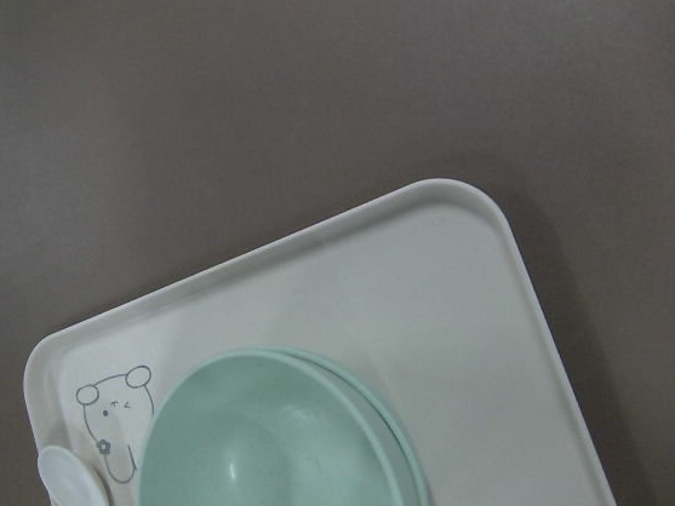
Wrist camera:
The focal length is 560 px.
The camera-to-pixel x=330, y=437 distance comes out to 10.6 inches.
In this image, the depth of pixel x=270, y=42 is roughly 12.1 inches.
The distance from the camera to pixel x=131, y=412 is 13.2 inches.
